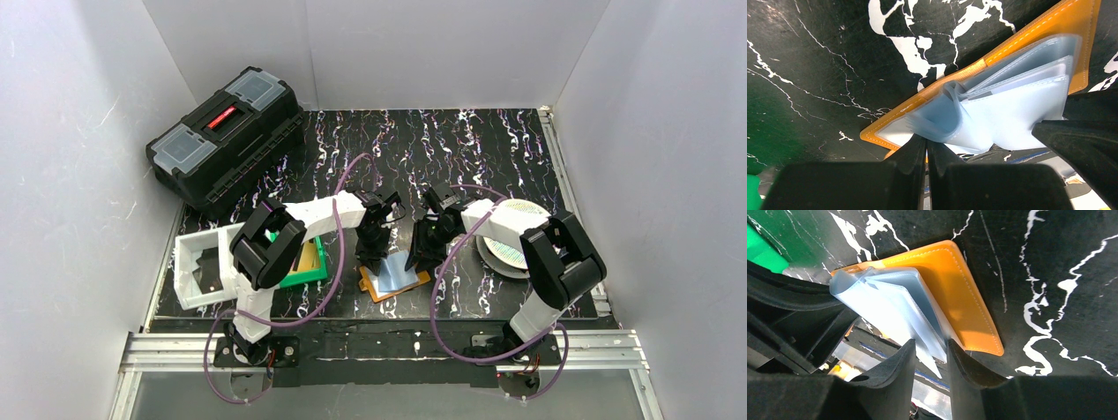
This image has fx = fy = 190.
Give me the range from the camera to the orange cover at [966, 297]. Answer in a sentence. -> I'd estimate 12 centimetres.
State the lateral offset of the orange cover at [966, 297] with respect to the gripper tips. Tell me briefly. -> About 2 centimetres to the right, I think.
